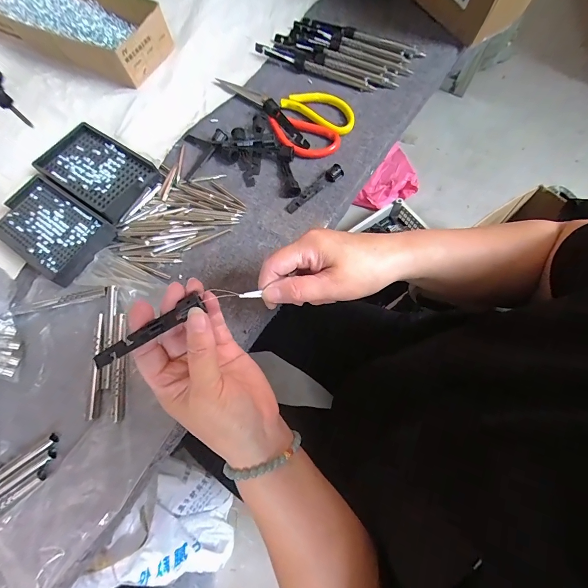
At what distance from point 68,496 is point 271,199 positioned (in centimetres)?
37.3

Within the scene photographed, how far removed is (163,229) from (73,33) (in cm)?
37.5

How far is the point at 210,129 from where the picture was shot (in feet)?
1.461

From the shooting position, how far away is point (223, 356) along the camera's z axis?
249 millimetres

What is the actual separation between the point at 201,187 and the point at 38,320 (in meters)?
0.242

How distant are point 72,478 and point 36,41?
626 millimetres

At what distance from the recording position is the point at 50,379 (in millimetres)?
335

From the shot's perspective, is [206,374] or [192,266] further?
[192,266]

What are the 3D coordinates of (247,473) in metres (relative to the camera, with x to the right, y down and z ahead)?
(-0.032, 0.124, 0.218)

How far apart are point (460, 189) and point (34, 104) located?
3.814ft

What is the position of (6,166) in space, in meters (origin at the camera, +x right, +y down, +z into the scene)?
(-0.395, -0.175, 0.431)

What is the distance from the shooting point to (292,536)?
233 millimetres

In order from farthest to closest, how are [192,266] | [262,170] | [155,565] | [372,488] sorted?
1. [155,565]
2. [372,488]
3. [262,170]
4. [192,266]

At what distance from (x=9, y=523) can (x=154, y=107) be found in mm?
513

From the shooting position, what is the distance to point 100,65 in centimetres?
45.4

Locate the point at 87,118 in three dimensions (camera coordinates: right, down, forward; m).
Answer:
(-0.297, -0.252, 0.451)

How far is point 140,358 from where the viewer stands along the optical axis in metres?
0.228

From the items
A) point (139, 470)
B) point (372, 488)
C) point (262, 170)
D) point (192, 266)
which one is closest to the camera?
point (139, 470)

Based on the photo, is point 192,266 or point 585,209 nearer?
point 192,266

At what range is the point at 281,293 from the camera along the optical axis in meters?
0.250

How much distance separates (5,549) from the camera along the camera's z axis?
10.58 inches

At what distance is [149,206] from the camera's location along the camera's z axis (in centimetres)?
40.1

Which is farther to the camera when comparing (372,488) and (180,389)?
(372,488)
